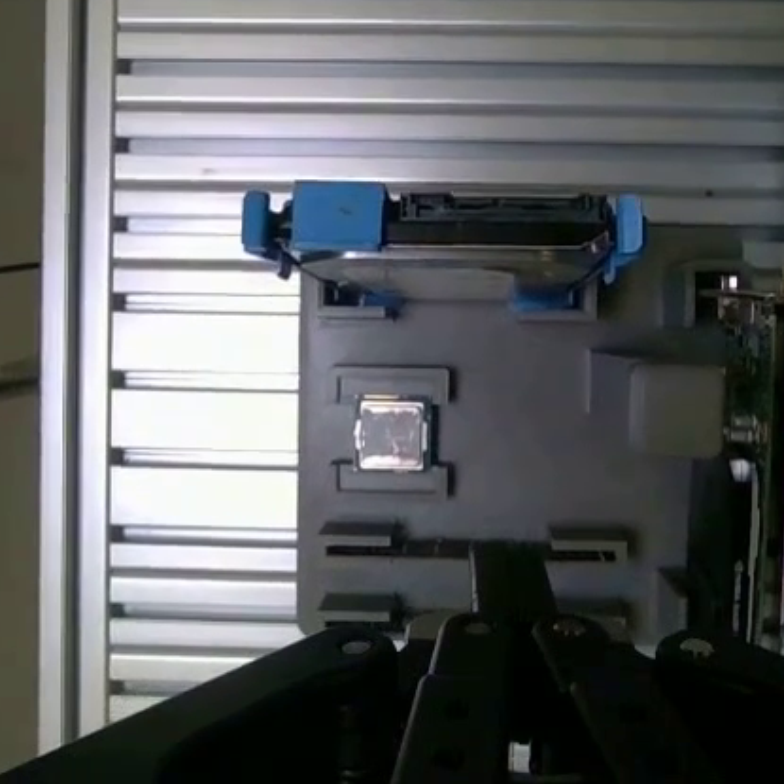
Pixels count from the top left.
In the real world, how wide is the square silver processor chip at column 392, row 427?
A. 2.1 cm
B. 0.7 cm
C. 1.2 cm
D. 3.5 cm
D
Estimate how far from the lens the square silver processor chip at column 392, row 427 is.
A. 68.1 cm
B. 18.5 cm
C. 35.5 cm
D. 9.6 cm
C
